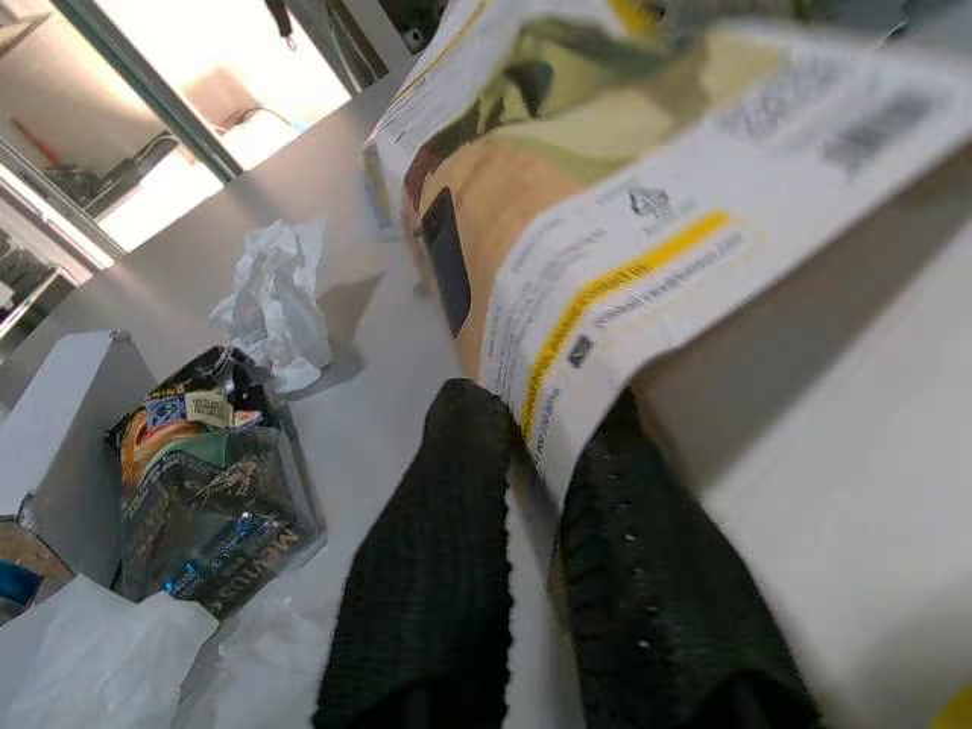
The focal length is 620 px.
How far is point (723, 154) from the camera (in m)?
0.095
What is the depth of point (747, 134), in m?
0.097
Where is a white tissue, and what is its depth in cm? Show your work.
Position in the image: (271, 315)
Opposite edges: (265, 227), (275, 390)
Apparent size = sqrt((275 - 265)^2 + (390 - 227)^2) = 163 px
Real size: about 7.1 cm
Distance from the camera = focal length * real size / apparent size = 620 * 7.1 / 163 = 27.0 cm
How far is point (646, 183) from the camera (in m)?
0.096
